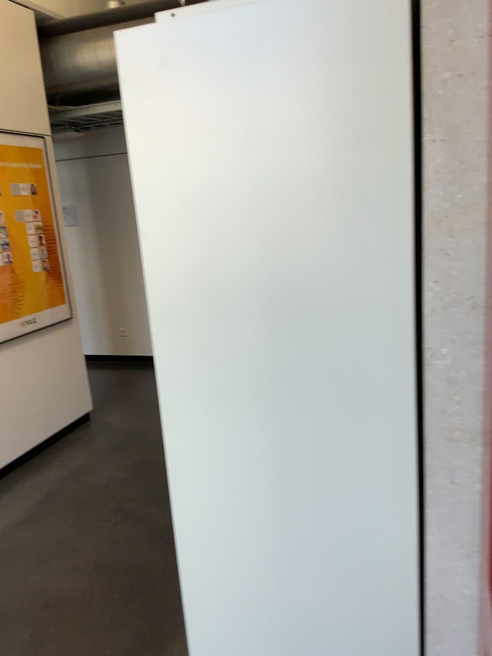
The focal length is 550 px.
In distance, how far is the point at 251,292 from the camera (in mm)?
996

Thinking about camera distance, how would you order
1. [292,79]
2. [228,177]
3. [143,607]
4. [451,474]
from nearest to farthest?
1. [451,474]
2. [292,79]
3. [228,177]
4. [143,607]

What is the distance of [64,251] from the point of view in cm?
406

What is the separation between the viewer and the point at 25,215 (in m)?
3.55

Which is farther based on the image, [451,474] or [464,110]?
[451,474]

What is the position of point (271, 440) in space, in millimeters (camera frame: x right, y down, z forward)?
(52, 231, 1051)

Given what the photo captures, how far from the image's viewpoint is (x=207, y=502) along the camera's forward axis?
113 cm

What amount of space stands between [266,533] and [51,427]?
10.1 feet

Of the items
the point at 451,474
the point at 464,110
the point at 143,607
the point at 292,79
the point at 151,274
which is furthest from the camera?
the point at 143,607

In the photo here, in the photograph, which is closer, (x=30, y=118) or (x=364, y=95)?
(x=364, y=95)

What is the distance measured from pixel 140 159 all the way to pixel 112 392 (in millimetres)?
4088

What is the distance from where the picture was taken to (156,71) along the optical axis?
0.96m

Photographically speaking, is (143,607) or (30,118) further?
(30,118)

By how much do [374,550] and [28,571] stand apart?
2071 millimetres

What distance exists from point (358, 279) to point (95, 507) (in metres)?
2.58

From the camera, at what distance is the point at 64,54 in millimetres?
3910

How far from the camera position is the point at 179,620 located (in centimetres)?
213

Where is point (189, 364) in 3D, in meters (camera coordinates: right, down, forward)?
(-0.11, 0.08, 1.07)

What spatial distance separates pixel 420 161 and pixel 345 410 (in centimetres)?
45

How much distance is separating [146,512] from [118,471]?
568 mm

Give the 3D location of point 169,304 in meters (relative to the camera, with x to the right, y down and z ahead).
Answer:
(-0.15, -0.03, 1.06)

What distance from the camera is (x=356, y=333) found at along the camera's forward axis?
95 centimetres

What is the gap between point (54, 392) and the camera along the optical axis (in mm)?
3861
